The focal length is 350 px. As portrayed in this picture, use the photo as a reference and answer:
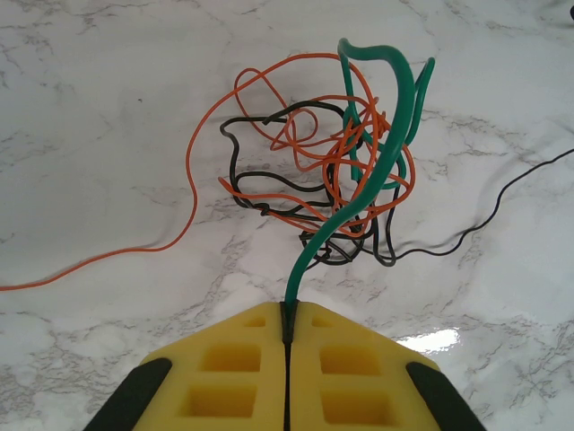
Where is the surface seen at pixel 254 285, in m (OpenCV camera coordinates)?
(-0.020, 0.045, 0.227)

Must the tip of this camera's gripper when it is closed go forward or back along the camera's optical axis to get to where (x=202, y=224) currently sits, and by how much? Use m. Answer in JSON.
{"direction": "forward", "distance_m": 0.130}

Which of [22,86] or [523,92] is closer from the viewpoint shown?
[22,86]

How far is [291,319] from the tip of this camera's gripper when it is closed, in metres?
0.010

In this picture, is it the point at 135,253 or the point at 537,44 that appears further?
the point at 537,44

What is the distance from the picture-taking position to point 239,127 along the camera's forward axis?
0.760 ft

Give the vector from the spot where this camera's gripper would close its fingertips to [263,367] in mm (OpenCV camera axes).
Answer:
(-5, -2, -33)

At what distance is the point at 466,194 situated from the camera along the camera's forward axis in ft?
0.823

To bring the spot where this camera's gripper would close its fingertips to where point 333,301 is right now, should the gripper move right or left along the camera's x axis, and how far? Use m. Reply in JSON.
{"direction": "right", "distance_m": 0.031}

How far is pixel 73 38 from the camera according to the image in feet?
0.723

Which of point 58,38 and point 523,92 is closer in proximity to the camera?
point 58,38

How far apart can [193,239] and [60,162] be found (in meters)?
0.094

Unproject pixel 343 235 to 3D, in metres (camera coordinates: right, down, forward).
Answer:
(0.038, 0.014, 0.231)

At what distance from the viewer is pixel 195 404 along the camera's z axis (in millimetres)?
60

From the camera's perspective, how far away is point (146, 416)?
50 mm

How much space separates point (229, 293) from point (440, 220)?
0.155 m

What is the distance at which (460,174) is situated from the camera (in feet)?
0.824

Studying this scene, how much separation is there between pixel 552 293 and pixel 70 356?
0.332 metres

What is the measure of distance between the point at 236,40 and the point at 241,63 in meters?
0.016

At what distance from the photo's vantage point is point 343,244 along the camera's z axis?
0.236 meters

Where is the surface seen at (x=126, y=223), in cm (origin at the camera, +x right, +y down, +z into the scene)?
(-10.0, 0.5, 21.9)

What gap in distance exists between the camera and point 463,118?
0.254m

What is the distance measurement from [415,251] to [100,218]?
0.687 feet

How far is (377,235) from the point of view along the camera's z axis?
238 mm

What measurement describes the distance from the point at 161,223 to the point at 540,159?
277 millimetres
